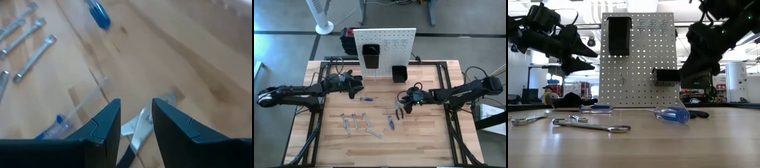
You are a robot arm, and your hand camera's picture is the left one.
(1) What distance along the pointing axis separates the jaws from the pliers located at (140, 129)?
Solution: 6.5 centimetres ahead.
